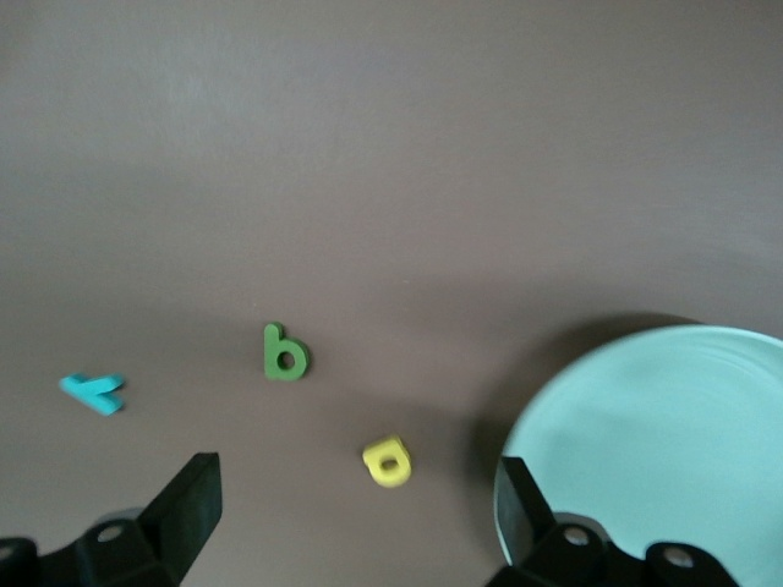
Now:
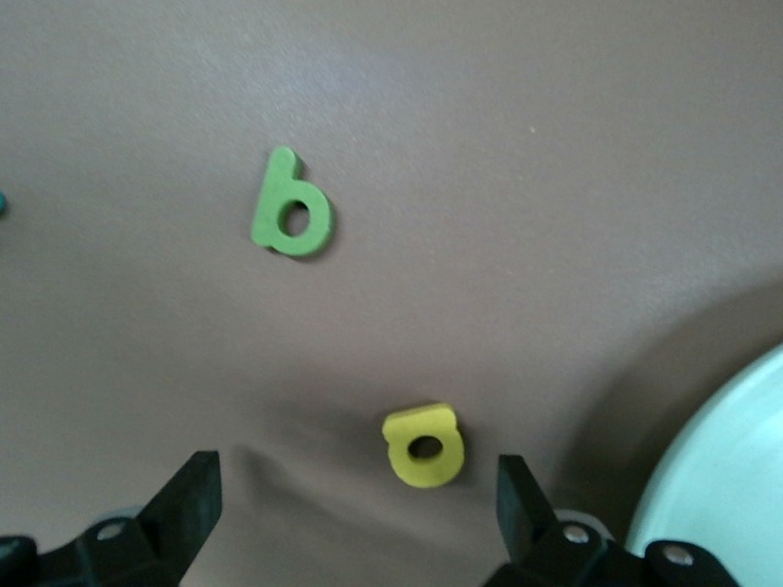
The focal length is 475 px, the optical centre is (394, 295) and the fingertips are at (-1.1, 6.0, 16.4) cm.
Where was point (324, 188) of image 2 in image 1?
[299, 338]
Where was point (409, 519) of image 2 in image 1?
[389, 503]
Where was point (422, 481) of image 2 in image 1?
[390, 484]
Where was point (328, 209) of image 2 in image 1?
[303, 353]
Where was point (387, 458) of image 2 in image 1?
[369, 473]
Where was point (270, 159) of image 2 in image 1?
[265, 331]
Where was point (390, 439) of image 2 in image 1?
[368, 463]
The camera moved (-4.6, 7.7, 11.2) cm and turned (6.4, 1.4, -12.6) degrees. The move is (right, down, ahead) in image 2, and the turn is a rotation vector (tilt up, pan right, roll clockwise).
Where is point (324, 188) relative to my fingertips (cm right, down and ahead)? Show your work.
Same point in image 1: (299, 338)
Lens distortion: small
With the camera's turn undone = (299, 338) rotated by (-6.4, -1.4, 12.6) degrees = (272, 369)
Disparity in y = 369 - 188 = 181 px
Pixels from centre = 369 - 295 = 74 px
Depth = (focal length · move down - pixels from centre · move ahead) / disparity = (475 · 7.7 - 74 · 11.2) / 181 = (3657.5 - 828.8) / 181 = 2828.7 / 181 = 15.6 cm
Right of the camera = (x - centre x) · depth / focal length = (324 - 394) · 15.6 / 475 = -2.3 cm
Down from the camera = (y - centre y) · depth / focal length = (188 - 295) · 15.6 / 475 = -3.5 cm
Offset = (right, down, depth) - fingertips = (-2.3, -3.5, 15.6) - (-1.1, 6.0, 16.4) = (-1.2, -9.5, -0.8) cm
Would closing now pinch that exact spot? no
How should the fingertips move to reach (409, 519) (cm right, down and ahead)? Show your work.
Same point in image 1: (389, 503)
Lens distortion: small
With the camera's turn undone = (389, 503) rotated by (-6.4, -1.4, 12.6) degrees = (323, 562)
Disparity in x = 323 - 409 = -86 px
Pixels from centre = 323 - 394 = -71 px
Depth = (focal length · move right - pixels from centre · move ahead) / disparity = (475 · (-4.6) - (-71) · 11.2) / (-86) = (-2185 - (-795.2)) / (-86) = -1389.8 / (-86) = 16.2 cm
Right of the camera = (x - centre x) · depth / focal length = (409 - 394) · 16.2 / 475 = 0.5 cm
Down from the camera = (y - centre y) · depth / focal length = (519 - 295) · 16.2 / 475 = 7.6 cm
Offset = (right, down, depth) - fingertips = (0.5, 7.6, 16.2) - (-1.1, 6.0, 16.4) = (1.6, 1.6, -0.2) cm
Would closing now pinch that exact spot? maybe
